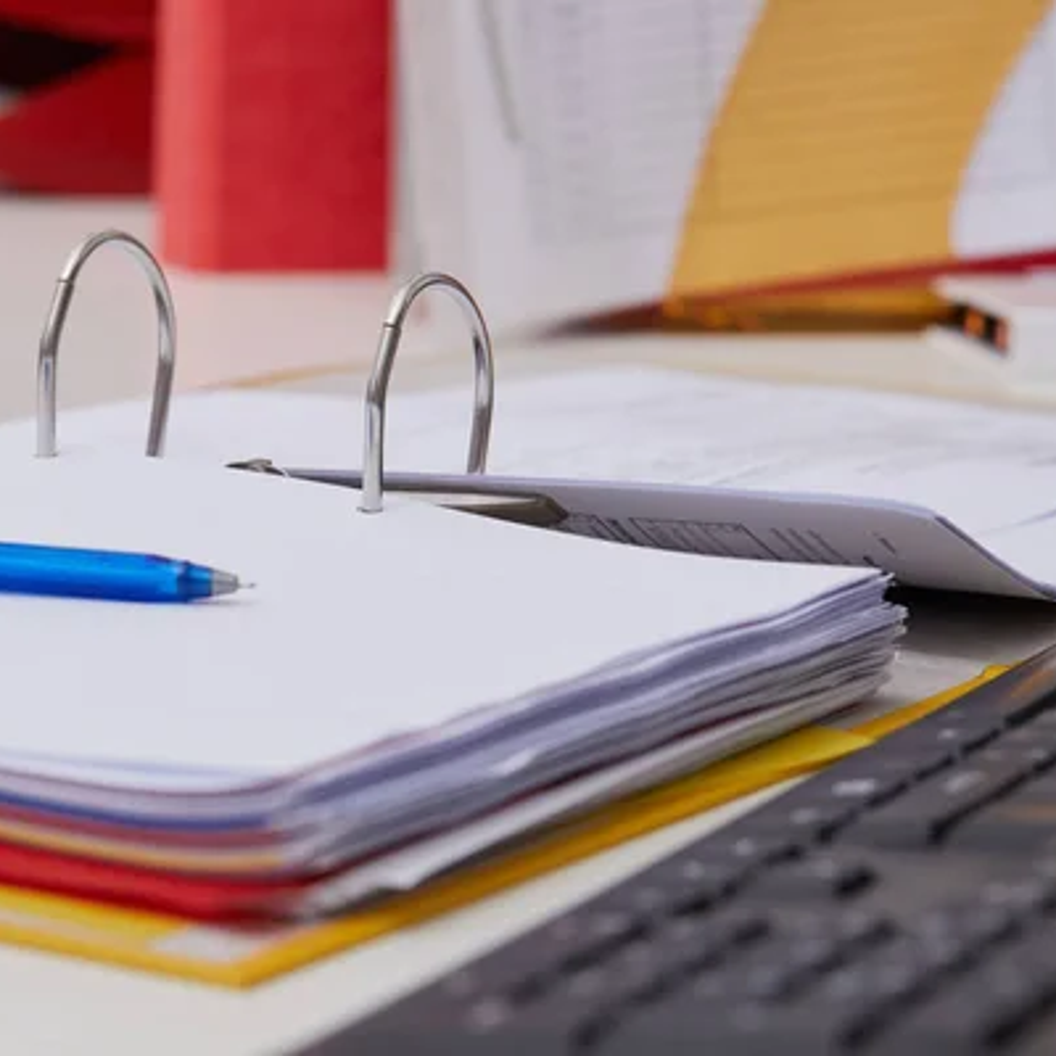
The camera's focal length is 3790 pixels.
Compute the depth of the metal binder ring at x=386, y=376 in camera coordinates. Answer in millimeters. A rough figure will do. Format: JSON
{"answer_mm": 692}
